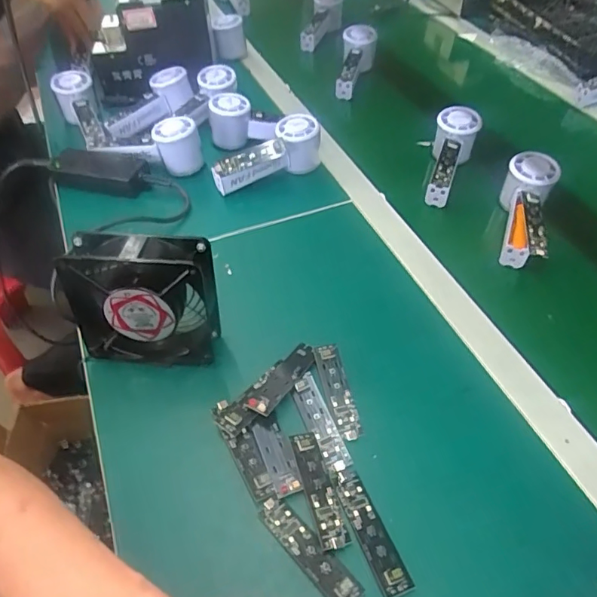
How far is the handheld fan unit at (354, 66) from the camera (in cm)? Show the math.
Opposite edges: (359, 24), (348, 101)
Real span ≈ 13.2 cm
Span in the image = sqrt((359 - 348)^2 + (101 - 24)^2) = 78 px
Focal length ≈ 480 px
Distance = focal length * real span / span in the image = 480 * 13.2 / 78 = 81.2 cm
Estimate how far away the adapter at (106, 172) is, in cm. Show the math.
Opposite edges: (52, 173), (147, 184)
Real span ≈ 12.8 cm
Span in the image = sqrt((147 - 52)^2 + (184 - 173)^2) = 96 px
Distance = focal length * real span / span in the image = 480 * 12.8 / 96 = 64.0 cm
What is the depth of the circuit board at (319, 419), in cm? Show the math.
Opposite edges: (297, 382), (343, 479)
Real span ≈ 9.2 cm
Span in the image = sqrt((343 - 297)^2 + (479 - 382)^2) = 107 px
Distance = focal length * real span / span in the image = 480 * 9.2 / 107 = 41.3 cm
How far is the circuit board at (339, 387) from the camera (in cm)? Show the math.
Opposite edges: (322, 345), (353, 441)
Real span ≈ 9.0 cm
Span in the image = sqrt((353 - 322)^2 + (441 - 345)^2) = 101 px
Distance = focal length * real span / span in the image = 480 * 9.0 / 101 = 42.8 cm
